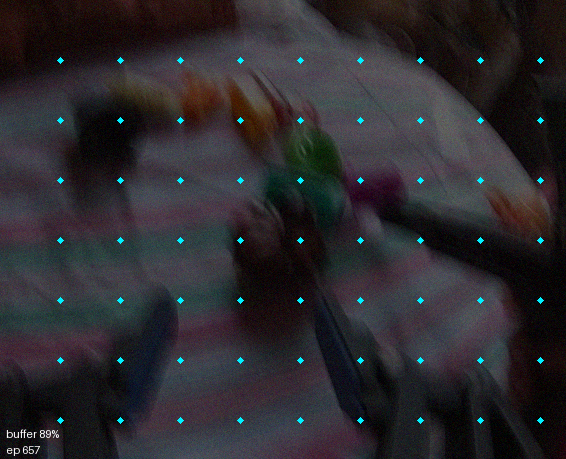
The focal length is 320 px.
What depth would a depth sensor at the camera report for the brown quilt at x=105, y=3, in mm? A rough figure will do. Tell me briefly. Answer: Maybe 269 mm.
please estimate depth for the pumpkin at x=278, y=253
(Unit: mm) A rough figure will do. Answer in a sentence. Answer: It's roughly 187 mm from the lens.
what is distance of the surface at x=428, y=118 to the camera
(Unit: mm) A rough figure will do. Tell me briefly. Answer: Approximately 438 mm.
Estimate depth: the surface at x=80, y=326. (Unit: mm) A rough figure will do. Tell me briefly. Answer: Depth: 153 mm.
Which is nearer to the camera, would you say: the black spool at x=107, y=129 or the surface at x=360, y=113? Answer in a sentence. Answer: The closer one is the black spool at x=107, y=129.
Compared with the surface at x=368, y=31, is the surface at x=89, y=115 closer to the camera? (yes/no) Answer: Yes
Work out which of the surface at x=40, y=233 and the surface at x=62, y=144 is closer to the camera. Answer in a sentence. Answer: The surface at x=40, y=233 is closest.
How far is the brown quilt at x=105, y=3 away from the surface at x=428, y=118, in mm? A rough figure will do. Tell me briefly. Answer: Roughly 485 mm in a straight line.
